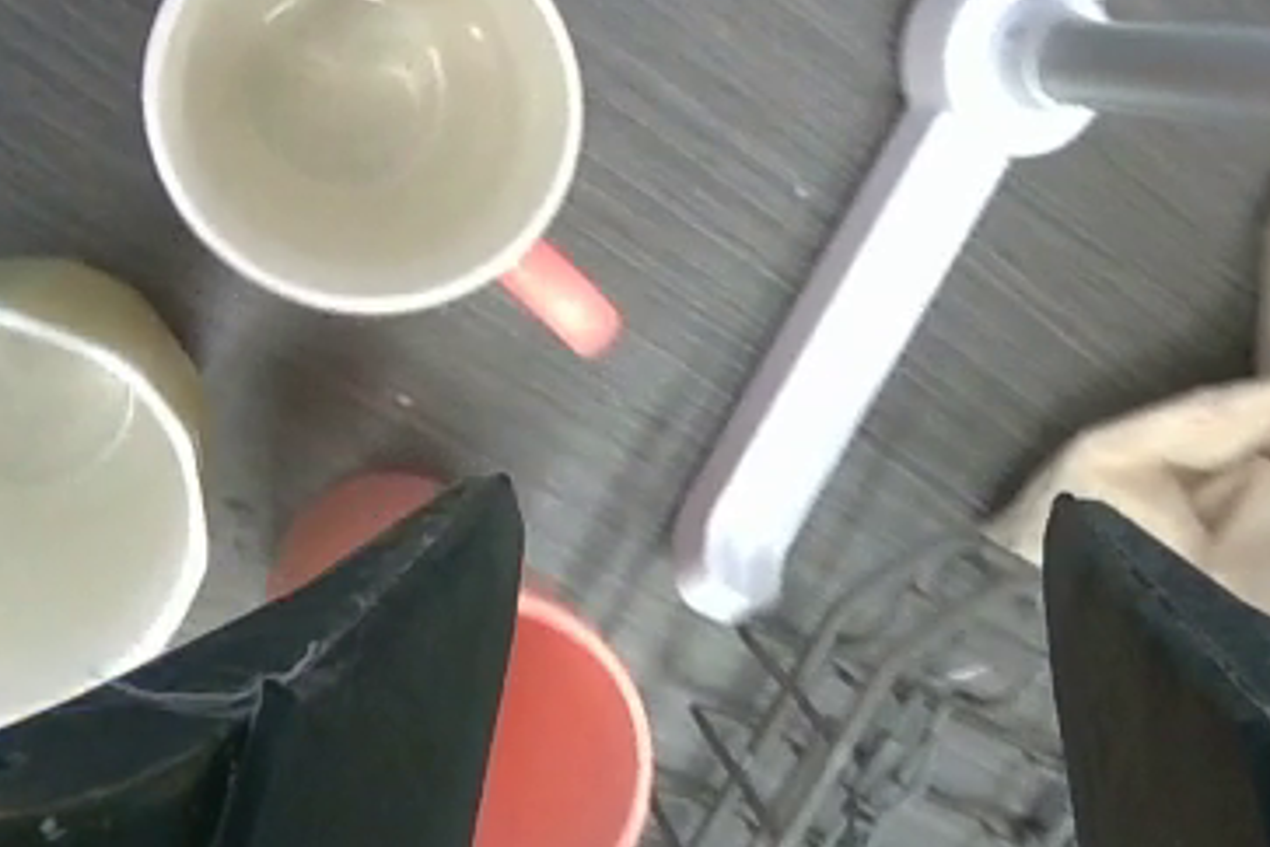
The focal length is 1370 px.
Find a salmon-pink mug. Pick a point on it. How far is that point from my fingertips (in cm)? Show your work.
Where the fingertips would meet: pixel (777, 511), depth ~ 14.9 cm
Salmon-pink mug: pixel (358, 61), depth ~ 35.4 cm
Forward = object depth - fingertip depth = 35.4 - 14.9 = 20.5 cm
Right of the fingertips ~ -11.2 cm
Down from the fingertips ~ -9.3 cm
Distance = sqrt(forward**2 + right**2 + down**2) = sqrt(20.5**2 + (-11.2)**2 + (-9.3)**2) = 25.1 cm
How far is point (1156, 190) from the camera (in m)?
0.454
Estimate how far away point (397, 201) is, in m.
0.357
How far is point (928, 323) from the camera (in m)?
0.434
